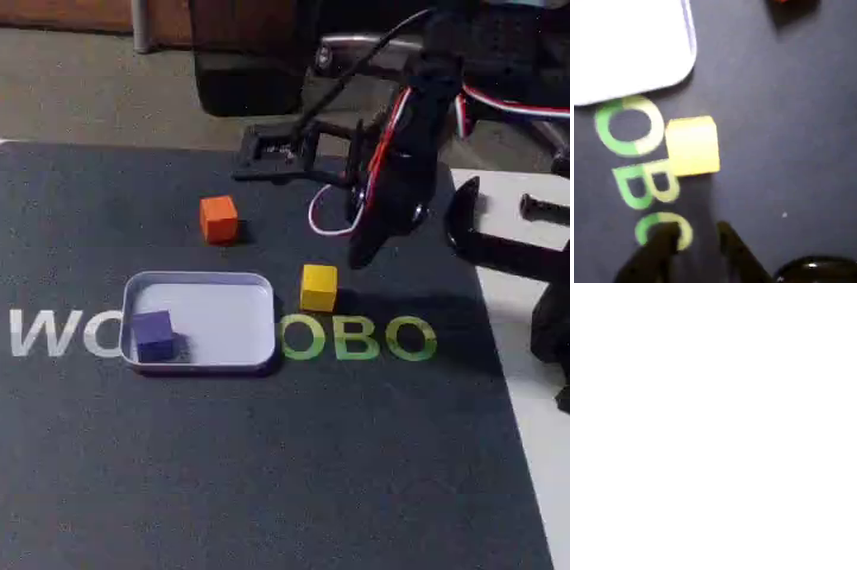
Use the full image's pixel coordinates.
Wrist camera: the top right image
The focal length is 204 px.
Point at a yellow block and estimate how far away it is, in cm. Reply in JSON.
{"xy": [691, 147], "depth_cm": 9.1}
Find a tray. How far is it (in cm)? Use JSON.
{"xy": [609, 53], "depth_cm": 9.4}
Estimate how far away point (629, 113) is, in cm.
10.7
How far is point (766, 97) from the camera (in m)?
0.103
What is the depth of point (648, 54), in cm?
9.4
